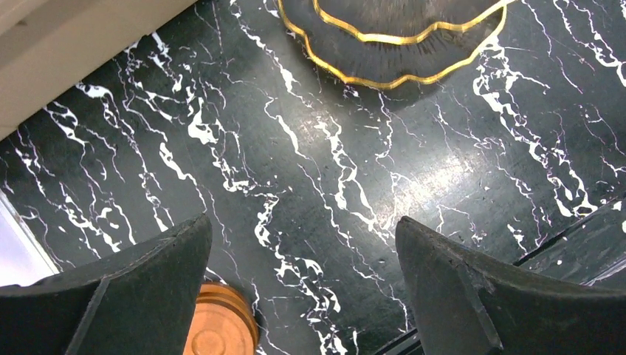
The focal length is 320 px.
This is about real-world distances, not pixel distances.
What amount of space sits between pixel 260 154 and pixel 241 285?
168 mm

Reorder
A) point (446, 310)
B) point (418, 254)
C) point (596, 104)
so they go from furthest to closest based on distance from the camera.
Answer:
point (596, 104), point (418, 254), point (446, 310)

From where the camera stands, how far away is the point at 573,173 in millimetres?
385

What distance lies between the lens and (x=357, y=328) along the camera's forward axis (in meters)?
0.403

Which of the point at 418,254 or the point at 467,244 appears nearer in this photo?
the point at 418,254

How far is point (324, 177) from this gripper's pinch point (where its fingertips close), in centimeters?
24.7

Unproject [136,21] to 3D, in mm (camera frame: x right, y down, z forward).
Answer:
(-188, -176, 349)

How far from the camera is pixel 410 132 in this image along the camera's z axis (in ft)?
1.274

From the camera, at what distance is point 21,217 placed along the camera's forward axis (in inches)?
16.05

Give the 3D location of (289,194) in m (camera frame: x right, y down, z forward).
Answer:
(-0.022, 0.018, 0.397)

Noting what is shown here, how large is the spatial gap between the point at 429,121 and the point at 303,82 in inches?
6.33

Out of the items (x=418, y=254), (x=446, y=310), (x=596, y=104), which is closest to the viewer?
(x=446, y=310)

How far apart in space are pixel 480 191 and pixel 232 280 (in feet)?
1.077

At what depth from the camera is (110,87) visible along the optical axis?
1.297ft

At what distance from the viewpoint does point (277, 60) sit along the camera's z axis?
1.275 feet

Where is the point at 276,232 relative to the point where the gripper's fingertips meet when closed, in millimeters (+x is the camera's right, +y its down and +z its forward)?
(-36, 47, 250)

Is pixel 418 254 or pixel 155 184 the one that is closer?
pixel 418 254

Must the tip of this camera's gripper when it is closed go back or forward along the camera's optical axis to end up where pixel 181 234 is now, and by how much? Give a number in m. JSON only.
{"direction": "back", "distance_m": 0.034}

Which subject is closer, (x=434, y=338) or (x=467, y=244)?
(x=434, y=338)

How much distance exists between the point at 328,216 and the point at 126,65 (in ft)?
1.027

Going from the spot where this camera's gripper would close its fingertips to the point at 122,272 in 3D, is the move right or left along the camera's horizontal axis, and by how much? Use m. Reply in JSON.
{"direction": "left", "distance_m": 0.044}

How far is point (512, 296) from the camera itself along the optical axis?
64mm

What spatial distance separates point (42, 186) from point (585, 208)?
0.682 metres

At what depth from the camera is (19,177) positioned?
404 millimetres

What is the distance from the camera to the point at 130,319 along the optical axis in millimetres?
80

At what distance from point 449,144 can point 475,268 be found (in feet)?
1.108

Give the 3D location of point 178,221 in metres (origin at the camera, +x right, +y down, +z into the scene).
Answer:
(-0.163, 0.052, 0.402)
